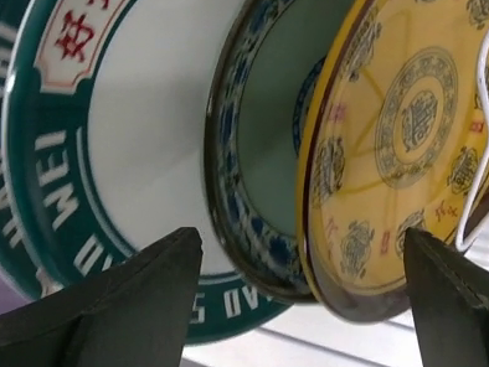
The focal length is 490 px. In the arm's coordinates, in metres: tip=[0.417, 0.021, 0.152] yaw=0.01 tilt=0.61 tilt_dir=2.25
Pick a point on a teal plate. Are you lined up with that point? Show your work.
Teal plate: pixel (130, 13)
Going straight down, the gripper lands at: (407, 119)
Error right in the picture: about -0.052 m
Error up in the picture: about 0.065 m
Picture right, in the arm's axes = (cos(yaw), sin(yaw)) = (cos(0.01), sin(0.01)) = (1.000, 0.010)
Picture up, in the arm's axes = (-sin(yaw), cos(yaw)) = (-0.010, 1.000)
Move = error right * picture right + error up * picture up = -0.052 * (1.000, 0.010) + 0.065 * (-0.010, 1.000) = (-0.053, 0.064) m
New position = tip + move = (0.417, 0.021) + (-0.053, 0.064) = (0.364, 0.085) m
Distance to move = sqrt((-0.053)^2 + 0.064^2) = 0.083 m
Lined up (within 0.02 m)? 0.083 >= 0.02, so no
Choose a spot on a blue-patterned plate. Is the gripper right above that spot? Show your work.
Blue-patterned plate: pixel (284, 29)
Going straight down, the gripper lands at: (407, 119)
Error right in the picture: about -0.018 m
Error up in the picture: about 0.057 m
Picture right, in the arm's axes = (cos(yaw), sin(yaw)) = (cos(0.01), sin(0.01)) = (1.000, 0.010)
Picture up, in the arm's axes = (-sin(yaw), cos(yaw)) = (-0.010, 1.000)
Move = error right * picture right + error up * picture up = -0.018 * (1.000, 0.010) + 0.057 * (-0.010, 1.000) = (-0.019, 0.057) m
New position = tip + move = (0.417, 0.021) + (-0.019, 0.057) = (0.398, 0.078) m
Distance to move = sqrt((-0.019)^2 + 0.057^2) = 0.060 m
Lined up (within 0.02 m)? 0.060 >= 0.02, so no
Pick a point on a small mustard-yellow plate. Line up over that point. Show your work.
Small mustard-yellow plate: pixel (395, 134)
Going straight down, the gripper lands at: (407, 119)
Error right in the picture: about 0.016 m, ignoring height (the point only appears left of the landing spot because of the viewpoint)
Error up in the picture: about 0.021 m, ignoring height (the point only appears below the landing spot because of the viewpoint)
Picture right, in the arm's axes = (cos(yaw), sin(yaw)) = (cos(0.01), sin(0.01)) = (1.000, 0.010)
Picture up, in the arm's axes = (-sin(yaw), cos(yaw)) = (-0.010, 1.000)
Move = error right * picture right + error up * picture up = 0.016 * (1.000, 0.010) + 0.021 * (-0.010, 1.000) = (0.016, 0.021) m
New position = tip + move = (0.417, 0.021) + (0.016, 0.021) = (0.433, 0.042) m
Distance to move = sqrt(0.016^2 + 0.021^2) = 0.026 m
Lined up already (within 0.02 m)? 0.026 >= 0.02, so no
